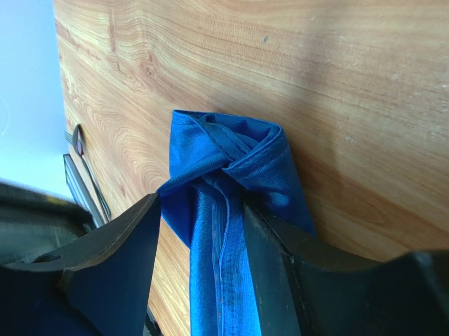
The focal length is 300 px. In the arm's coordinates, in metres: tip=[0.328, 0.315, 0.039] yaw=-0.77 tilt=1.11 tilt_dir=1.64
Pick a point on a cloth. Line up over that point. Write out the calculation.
Cloth: at (229, 154)
Where the gripper would land: (203, 201)
Gap right in the picture ≈ 0.024 m
Gap up in the picture ≈ 0.028 m
Picture right, in the arm's axes = (cos(yaw), sin(yaw)) = (cos(-0.77), sin(-0.77)) = (0.718, -0.696)
Picture up, in the arm's axes = (-sin(yaw), cos(yaw)) = (0.696, 0.718)
Move = gap right × picture right + gap up × picture up = 0.024 × (0.718, -0.696) + 0.028 × (0.696, 0.718) = (0.037, 0.003) m
New position = tip + move = (0.328, 0.315) + (0.037, 0.003) = (0.365, 0.318) m
Distance to move = √(0.037² + 0.003²) = 0.037 m
Lined up before the move (within 0.02 m)? 0.037 ≥ 0.02, so no
